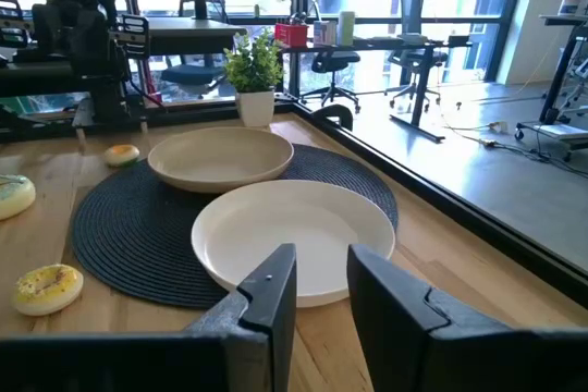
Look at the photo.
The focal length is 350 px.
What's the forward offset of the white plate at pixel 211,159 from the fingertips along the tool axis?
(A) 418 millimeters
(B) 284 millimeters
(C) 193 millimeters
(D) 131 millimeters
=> A
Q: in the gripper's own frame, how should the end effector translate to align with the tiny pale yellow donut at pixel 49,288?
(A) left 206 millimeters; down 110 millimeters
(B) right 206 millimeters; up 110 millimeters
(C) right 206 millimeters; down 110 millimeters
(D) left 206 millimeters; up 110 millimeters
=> A
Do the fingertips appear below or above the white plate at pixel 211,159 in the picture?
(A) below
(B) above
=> A
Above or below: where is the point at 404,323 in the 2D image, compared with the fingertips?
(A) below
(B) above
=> A
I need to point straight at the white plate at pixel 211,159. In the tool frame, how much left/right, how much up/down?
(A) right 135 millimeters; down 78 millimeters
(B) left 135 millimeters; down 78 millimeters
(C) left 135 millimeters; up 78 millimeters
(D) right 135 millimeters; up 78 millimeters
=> B
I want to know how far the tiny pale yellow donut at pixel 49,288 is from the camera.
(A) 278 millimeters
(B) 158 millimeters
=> A
